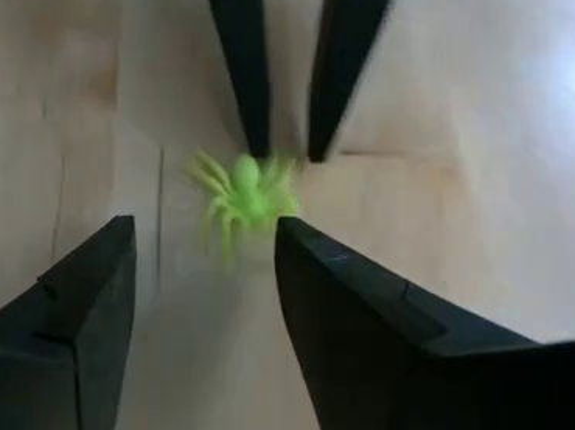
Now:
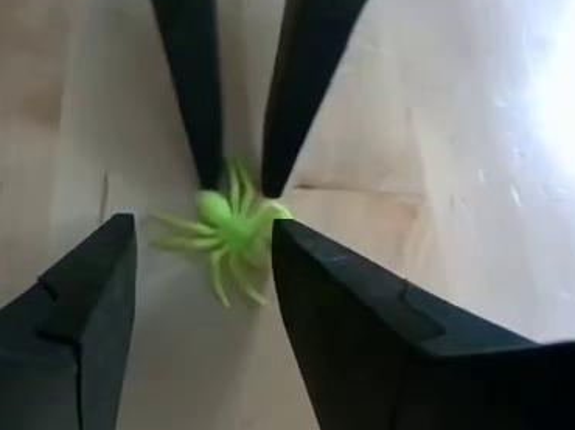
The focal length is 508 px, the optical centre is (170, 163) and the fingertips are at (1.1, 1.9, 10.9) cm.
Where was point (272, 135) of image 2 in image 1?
[316, 104]
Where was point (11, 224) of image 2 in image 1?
[76, 203]
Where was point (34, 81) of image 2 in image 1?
[91, 64]
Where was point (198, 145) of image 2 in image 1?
[247, 116]
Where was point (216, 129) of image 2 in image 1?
[265, 101]
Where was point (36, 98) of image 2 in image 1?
[93, 80]
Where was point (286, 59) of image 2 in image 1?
[328, 33]
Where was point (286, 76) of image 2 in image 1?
[328, 50]
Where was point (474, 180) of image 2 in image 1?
[507, 144]
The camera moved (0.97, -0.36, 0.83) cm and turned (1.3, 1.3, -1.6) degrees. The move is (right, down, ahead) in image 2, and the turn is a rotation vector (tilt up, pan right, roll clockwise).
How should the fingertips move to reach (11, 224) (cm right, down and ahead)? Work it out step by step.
Match in image 1: (76, 203)
Lens distortion: small
Without the rotation = (76, 203) rotated by (-1.3, -1.3, 1.6) degrees = (63, 212)
Disparity in x = 63 - 11 = 52 px
Pixels from centre = 63 - 170 = -107 px
Depth = (focal length * move right - pixels from centre * move ahead) / disparity = (508 * 0.97 - (-107) * 0.83) / 52 = (492.76 - (-88.81)) / 52 = 581.57 / 52 = 11.2 cm
Right of the camera = (x - centre x) * depth / focal length = (11 - 170) * 11.2 / 508 = -3.5 cm
Down from the camera = (y - centre y) * depth / focal length = (224 - 163) * 11.2 / 508 = 1.3 cm
Offset = (right, down, depth) - fingertips = (-3.5, 1.3, 11.2) - (1.1, 1.9, 10.9) = (-4.6, -0.6, 0.3) cm
Between the fingers? maybe
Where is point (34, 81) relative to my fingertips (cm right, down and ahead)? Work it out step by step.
Match in image 1: (91, 64)
Lens distortion: small
Without the rotation = (91, 64) rotated by (-1.3, -1.3, 1.6) degrees = (82, 73)
Disparity in x = 82 - 34 = 48 px
Pixels from centre = 82 - 170 = -88 px
Depth = (focal length * move right - pixels from centre * move ahead) / disparity = (508 * 0.97 - (-88) * 0.83) / 48 = (492.76 - (-73.04)) / 48 = 565.8 / 48 = 11.8 cm
Right of the camera = (x - centre x) * depth / focal length = (34 - 170) * 11.8 / 508 = -3.2 cm
Down from the camera = (y - centre y) * depth / focal length = (81 - 163) * 11.8 / 508 = -1.9 cm
Offset = (right, down, depth) - fingertips = (-3.2, -1.9, 11.8) - (1.1, 1.9, 10.9) = (-4.3, -3.8, 0.9) cm
Between the fingers? no
